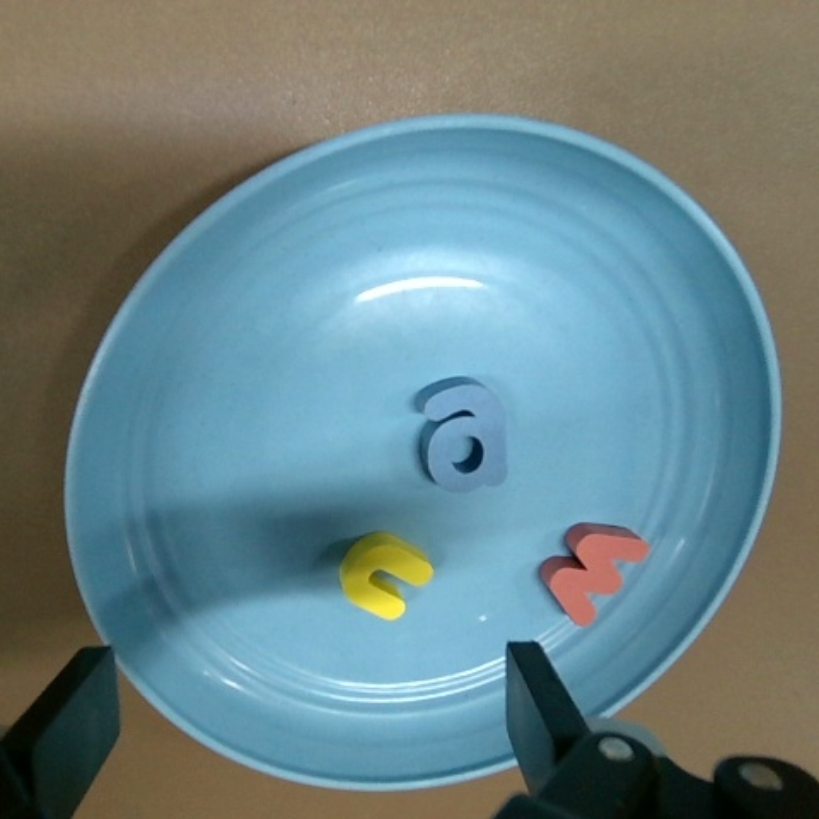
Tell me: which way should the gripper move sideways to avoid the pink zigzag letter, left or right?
left

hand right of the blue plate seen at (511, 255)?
nope

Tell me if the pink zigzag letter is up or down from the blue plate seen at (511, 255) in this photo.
down

